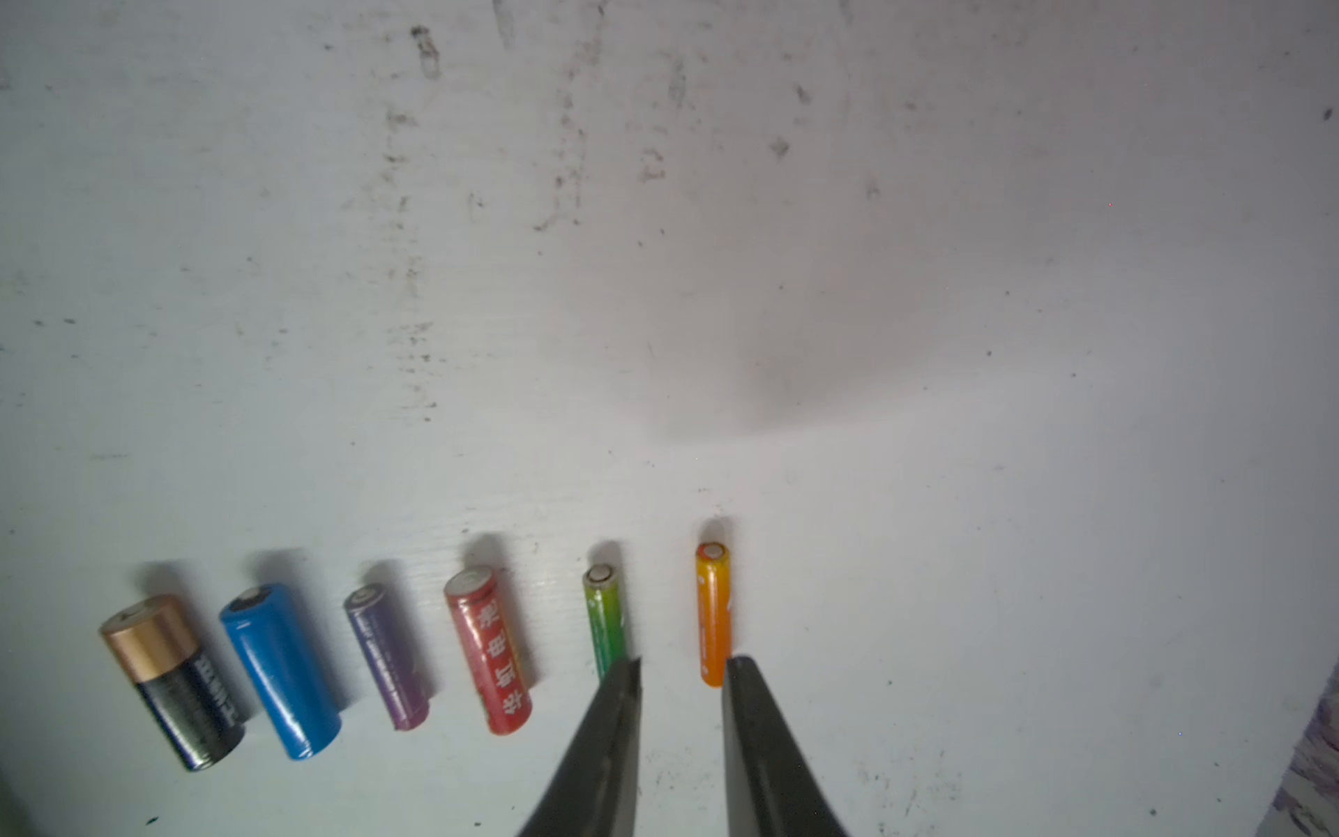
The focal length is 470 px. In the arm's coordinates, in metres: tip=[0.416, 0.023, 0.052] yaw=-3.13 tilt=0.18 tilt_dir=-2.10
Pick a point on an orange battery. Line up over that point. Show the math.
Orange battery: pixel (713, 616)
Spot straight below the gripper: (657, 548)
Error right in the picture: about 0.017 m
Error up in the picture: about -0.017 m
Picture right, in the arm's axes = (cos(yaw), sin(yaw)) = (cos(-3.13), sin(-3.13)) = (-1.000, -0.012)
Picture up, in the arm's axes = (-sin(yaw), cos(yaw)) = (0.012, -1.000)
Move = error right * picture right + error up * picture up = 0.017 * (-1.000, -0.012) + (-0.017) * (0.012, -1.000) = (-0.017, 0.017) m
Goal = tip + move = (0.416, 0.023) + (-0.017, 0.017) = (0.399, 0.040) m
Length of the move = sqrt((-0.017)^2 + 0.017^2) = 0.024 m
Lined up before the move (within 0.02 m)? 0.024 >= 0.02, so no
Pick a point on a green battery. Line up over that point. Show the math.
Green battery: pixel (605, 616)
Spot straight below the gripper: (657, 548)
Error right in the picture: about -0.015 m
Error up in the picture: about -0.015 m
Picture right, in the arm's axes = (cos(yaw), sin(yaw)) = (cos(-3.13), sin(-3.13)) = (-1.000, -0.012)
Picture up, in the arm's axes = (-sin(yaw), cos(yaw)) = (0.012, -1.000)
Move = error right * picture right + error up * picture up = -0.015 * (-1.000, -0.012) + (-0.015) * (0.012, -1.000) = (0.015, 0.015) m
Goal = tip + move = (0.416, 0.023) + (0.015, 0.015) = (0.431, 0.038) m
Length of the move = sqrt(0.015^2 + 0.015^2) = 0.021 m
Lined up before the move (within 0.02 m)? 0.021 >= 0.02, so no
